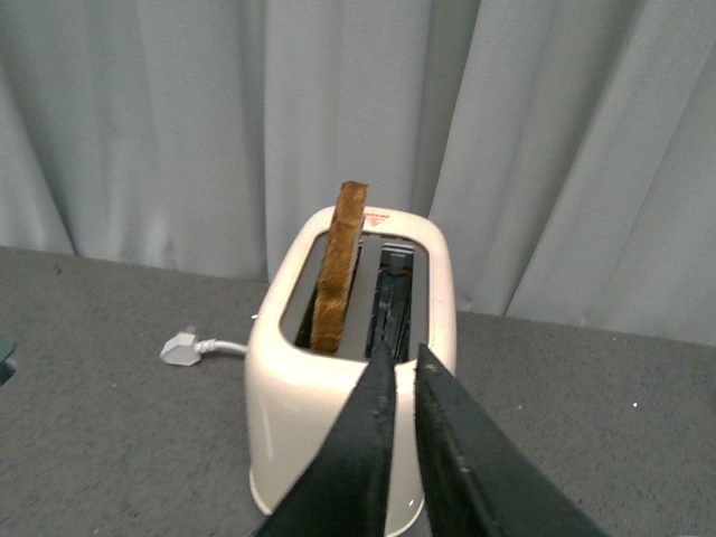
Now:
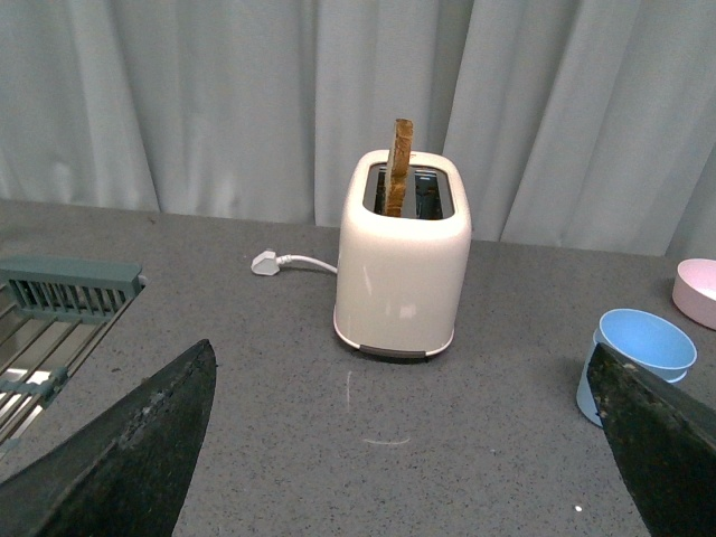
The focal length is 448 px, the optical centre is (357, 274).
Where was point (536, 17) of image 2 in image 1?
[571, 24]
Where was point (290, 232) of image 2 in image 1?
[232, 292]
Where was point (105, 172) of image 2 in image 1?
[2, 203]
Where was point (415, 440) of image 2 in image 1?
out of view
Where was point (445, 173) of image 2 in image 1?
[427, 252]
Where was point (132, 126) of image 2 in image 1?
[28, 149]
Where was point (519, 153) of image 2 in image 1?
[537, 209]
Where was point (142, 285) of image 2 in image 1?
[9, 374]
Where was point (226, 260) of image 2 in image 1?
[136, 335]
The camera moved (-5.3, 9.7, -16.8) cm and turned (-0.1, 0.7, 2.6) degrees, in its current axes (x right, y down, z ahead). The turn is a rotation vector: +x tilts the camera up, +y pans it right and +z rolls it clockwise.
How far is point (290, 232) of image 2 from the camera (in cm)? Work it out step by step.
Match in image 1: (232, 292)
Lens distortion: small
Corrected for the turn = (232, 292) rotated by (0.1, -0.7, -2.6) degrees = (227, 297)
Disparity in y = 297 − 232 = 65 px
Pixels from centre = 297 − 274 = 23 px
Depth = (focal length × move down − pixels from centre × move ahead) ÷ disparity = (448 × 9.7 − 23 × (-16.8)) ÷ 65 = (4345.6 − (-386.4)) ÷ 65 = 4732 ÷ 65 = 72.8 cm
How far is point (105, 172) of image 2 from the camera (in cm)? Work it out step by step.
Match in image 1: (2, 203)
Lens distortion: small
Corrected for the turn = (2, 203) rotated by (0.1, -0.7, -2.6) degrees = (-10, 218)
Disparity in x = -10 − 105 = -115 px
Pixels from centre = -10 − 357 = -367 px
Depth = (focal length × move right − pixels from centre × move ahead) ÷ disparity = (448 × (-5.3) − (-367) × (-16.8)) ÷ (-115) = (-2374.4 − 6165.6) ÷ (-115) = -8540 ÷ (-115) = 74.3 cm
